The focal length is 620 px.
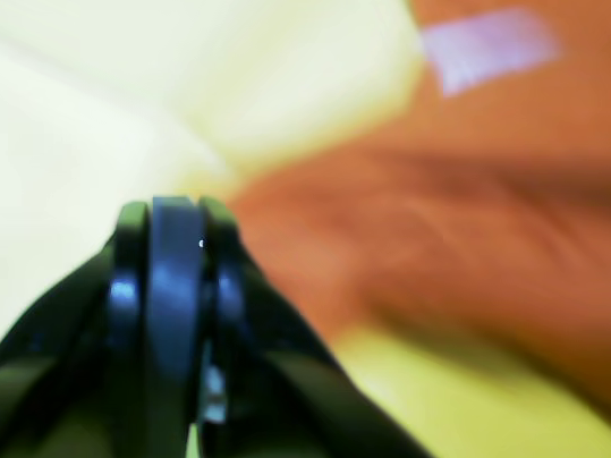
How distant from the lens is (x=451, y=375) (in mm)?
182

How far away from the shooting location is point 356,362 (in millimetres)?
182

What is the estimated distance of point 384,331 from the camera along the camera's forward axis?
186 mm

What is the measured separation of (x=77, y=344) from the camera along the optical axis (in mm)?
79

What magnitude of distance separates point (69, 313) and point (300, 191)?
5.03 inches

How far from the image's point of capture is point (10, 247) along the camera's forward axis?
196 mm

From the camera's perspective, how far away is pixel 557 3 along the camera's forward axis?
233 millimetres

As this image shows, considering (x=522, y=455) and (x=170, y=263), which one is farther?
(x=522, y=455)

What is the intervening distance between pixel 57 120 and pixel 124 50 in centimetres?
3.8

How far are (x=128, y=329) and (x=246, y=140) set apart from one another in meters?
0.132

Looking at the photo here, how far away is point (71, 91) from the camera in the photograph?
0.225m

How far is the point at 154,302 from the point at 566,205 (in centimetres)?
14.8

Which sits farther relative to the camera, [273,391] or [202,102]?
[202,102]

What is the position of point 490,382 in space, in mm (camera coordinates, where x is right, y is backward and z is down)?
(49, -182, 42)

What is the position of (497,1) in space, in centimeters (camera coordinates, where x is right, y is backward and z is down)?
(6.3, -23.4, -7.7)

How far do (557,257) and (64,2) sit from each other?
20.2 cm

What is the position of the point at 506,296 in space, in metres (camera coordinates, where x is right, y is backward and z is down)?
(0.053, -0.186, 0.019)

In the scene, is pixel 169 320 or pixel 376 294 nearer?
pixel 169 320

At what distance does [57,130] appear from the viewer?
0.218 m

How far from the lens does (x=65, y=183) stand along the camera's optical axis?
0.208 meters

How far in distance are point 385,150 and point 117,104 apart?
9.7 centimetres
